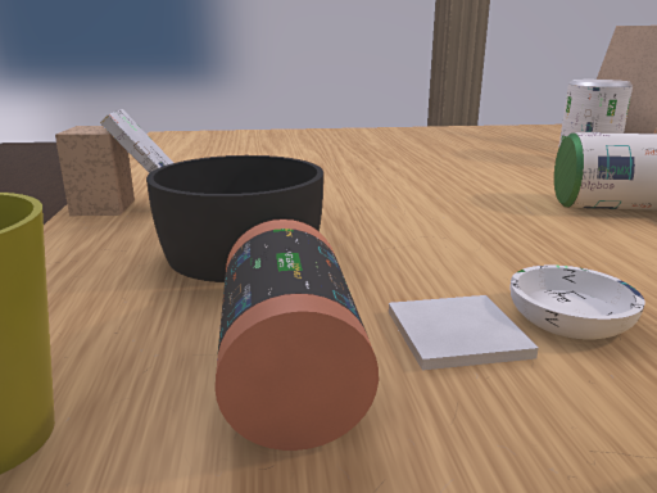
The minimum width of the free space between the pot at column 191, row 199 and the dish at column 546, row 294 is 14.2 centimeters.
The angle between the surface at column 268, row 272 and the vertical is 74 degrees.
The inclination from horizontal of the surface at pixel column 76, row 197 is 90 degrees.
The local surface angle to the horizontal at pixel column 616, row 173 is 81 degrees.
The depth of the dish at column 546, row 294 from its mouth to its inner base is 1.4 centimeters.
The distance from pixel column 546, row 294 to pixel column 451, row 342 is 9.8 centimeters.
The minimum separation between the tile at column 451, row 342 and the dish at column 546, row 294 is 1.0 centimeters.
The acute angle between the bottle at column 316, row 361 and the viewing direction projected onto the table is 8 degrees.
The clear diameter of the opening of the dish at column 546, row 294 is 6.6 centimeters.
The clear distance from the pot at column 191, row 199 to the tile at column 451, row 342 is 8.6 centimeters.
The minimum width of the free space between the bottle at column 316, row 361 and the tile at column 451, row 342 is 3.8 centimeters.
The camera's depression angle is 21 degrees.
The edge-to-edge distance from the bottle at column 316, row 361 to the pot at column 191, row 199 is 0.6 centimeters.
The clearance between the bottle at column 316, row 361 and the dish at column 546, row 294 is 10.6 centimeters.
